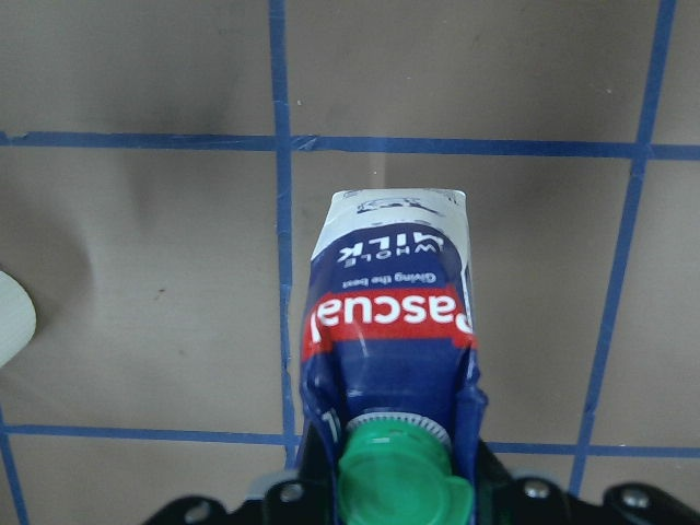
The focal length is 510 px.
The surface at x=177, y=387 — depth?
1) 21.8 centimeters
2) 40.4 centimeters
2) 40.4 centimeters
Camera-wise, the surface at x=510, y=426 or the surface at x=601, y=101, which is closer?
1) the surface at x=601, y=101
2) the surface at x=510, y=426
1) the surface at x=601, y=101
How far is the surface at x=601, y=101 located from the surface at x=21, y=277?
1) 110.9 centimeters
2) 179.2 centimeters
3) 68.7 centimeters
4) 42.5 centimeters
4) 42.5 centimeters
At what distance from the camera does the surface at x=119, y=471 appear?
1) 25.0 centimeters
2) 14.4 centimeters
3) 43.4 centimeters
3) 43.4 centimeters
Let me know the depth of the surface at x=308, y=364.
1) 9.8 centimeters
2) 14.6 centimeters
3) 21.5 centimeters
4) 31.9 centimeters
2) 14.6 centimeters
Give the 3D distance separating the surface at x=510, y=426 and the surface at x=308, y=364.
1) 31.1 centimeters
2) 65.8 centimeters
1) 31.1 centimeters
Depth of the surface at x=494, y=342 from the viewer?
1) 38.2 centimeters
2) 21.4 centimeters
1) 38.2 centimeters
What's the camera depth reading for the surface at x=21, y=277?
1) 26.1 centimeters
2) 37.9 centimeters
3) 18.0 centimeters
2) 37.9 centimeters
